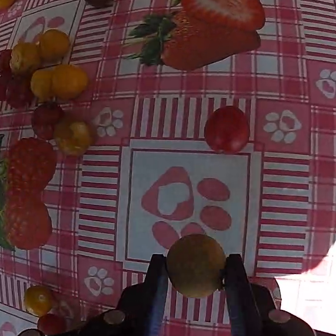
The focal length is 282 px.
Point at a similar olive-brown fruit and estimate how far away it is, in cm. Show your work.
Location: (196, 260)
Endpoints: (196, 234), (196, 298)
Apparent size = 298 - 234 = 64 px
Real size ~ 2.7 cm
Depth = focal length * real size / apparent size = 282 * 2.7 / 64 = 11.9 cm
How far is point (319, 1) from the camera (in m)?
0.140
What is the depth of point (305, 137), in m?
0.139
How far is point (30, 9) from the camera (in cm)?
17.7
